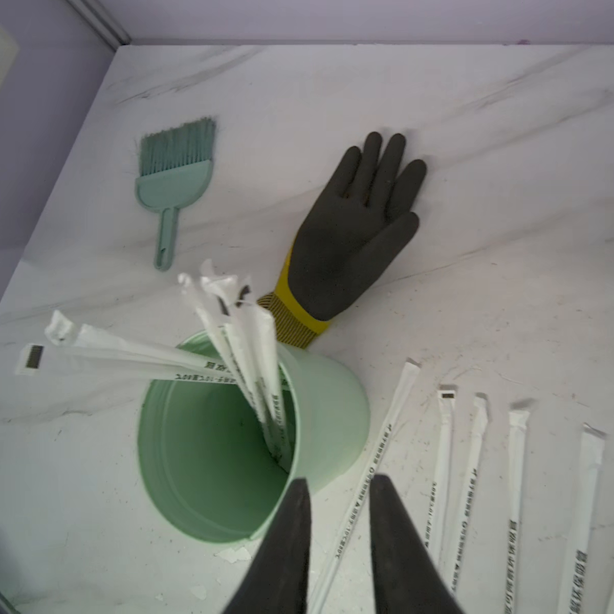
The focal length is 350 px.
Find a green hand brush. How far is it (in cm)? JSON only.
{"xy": [174, 152], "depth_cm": 46.4}
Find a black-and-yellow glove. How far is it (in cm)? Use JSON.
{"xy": [358, 226], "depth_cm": 34.0}
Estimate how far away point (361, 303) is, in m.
0.34
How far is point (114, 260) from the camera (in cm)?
46.3
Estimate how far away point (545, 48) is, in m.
0.35
